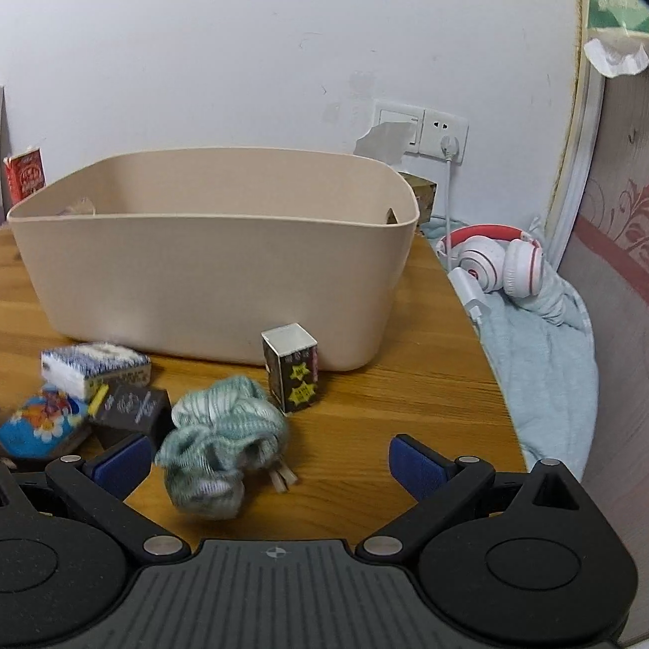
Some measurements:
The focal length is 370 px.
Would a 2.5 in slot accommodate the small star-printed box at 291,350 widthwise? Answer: yes
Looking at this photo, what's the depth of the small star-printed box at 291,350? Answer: 8.3 in
